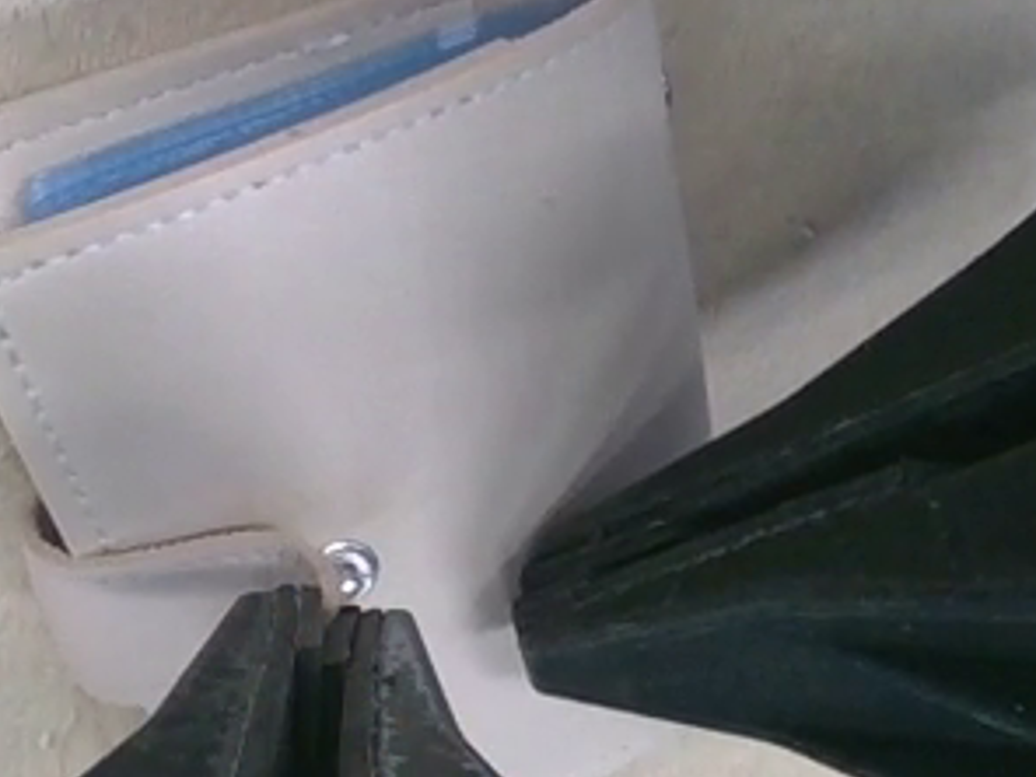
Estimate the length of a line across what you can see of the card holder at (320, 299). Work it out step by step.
Actual size ≈ 7.8 cm
Edges: (14, 446), (697, 349)
Size in the image = √((697 - 14)² + (446 - 349)²) = 690 px
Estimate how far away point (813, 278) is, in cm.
20.0
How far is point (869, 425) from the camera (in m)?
0.135
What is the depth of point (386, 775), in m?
0.095
